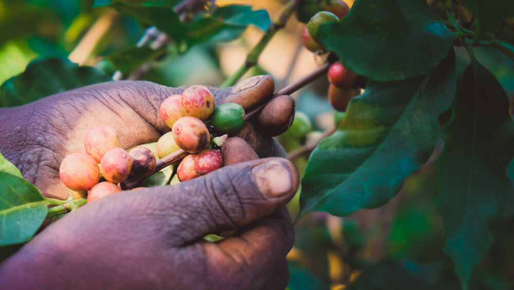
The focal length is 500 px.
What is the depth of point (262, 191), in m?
0.172
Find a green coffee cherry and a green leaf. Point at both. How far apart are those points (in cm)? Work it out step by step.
Green coffee cherry: at (228, 118), depth ≈ 19.1 cm
Green leaf: at (378, 142), depth ≈ 18.1 cm
Difference in the image plane ≈ 5.6 cm
Depth difference = 19.1 - 18.1 = 1.0 cm
Straight-line distance = √(difference in the image plane² + depth difference²) = √(5.6² + 1.0²) = 5.7 cm
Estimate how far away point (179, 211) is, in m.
0.169
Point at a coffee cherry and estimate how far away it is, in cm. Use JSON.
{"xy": [79, 171], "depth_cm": 17.9}
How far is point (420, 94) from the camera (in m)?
0.183
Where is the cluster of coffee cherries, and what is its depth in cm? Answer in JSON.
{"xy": [142, 159], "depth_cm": 18.4}
